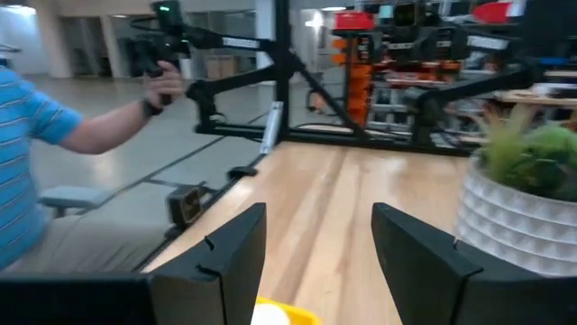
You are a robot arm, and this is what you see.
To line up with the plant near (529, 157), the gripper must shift right.
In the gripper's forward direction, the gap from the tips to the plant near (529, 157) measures 6.1 in.
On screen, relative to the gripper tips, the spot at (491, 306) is lower.
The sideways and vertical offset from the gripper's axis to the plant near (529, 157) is 8.2 in to the right and 1.2 in down.
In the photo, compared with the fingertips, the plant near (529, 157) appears higher.
